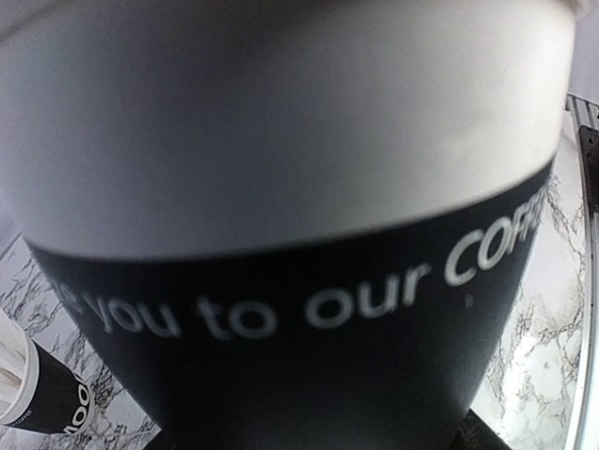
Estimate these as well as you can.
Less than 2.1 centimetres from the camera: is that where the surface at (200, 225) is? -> No
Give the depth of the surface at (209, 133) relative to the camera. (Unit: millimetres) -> 37 millimetres
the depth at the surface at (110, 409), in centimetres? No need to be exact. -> 28 centimetres
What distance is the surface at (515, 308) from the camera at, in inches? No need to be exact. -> 12 inches
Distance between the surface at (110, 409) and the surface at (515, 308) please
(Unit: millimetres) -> 394 millimetres
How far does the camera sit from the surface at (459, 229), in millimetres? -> 43 millimetres
